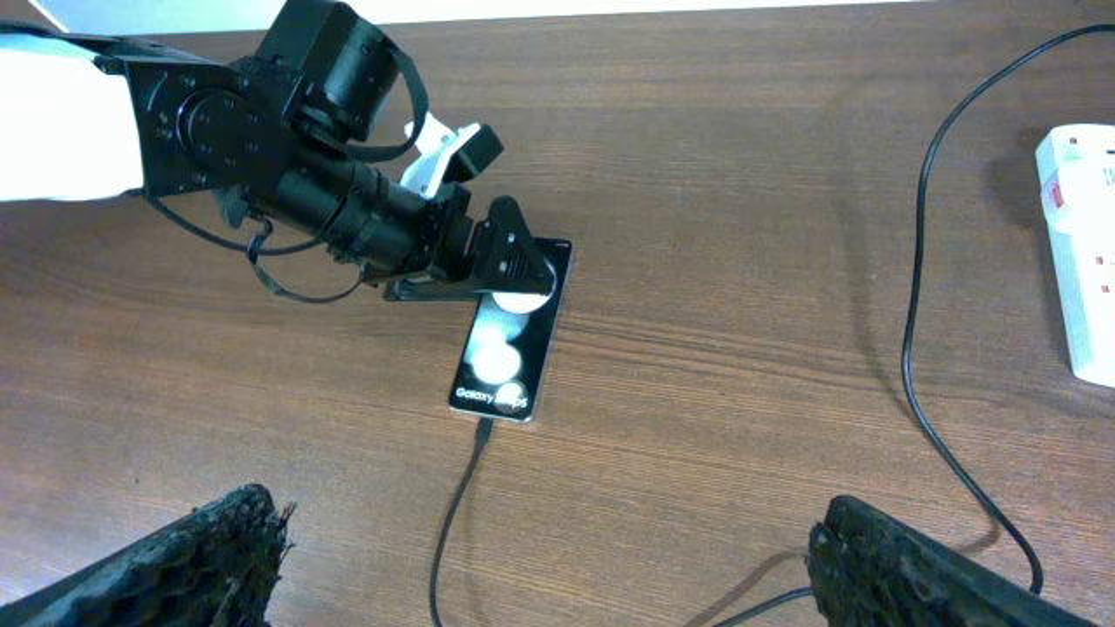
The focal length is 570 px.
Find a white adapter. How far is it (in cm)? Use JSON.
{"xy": [1086, 246], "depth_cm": 38.8}
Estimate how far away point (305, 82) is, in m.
0.294
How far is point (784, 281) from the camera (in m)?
0.450
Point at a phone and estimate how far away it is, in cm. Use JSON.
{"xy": [497, 382], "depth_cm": 45.4}
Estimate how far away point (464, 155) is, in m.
0.400
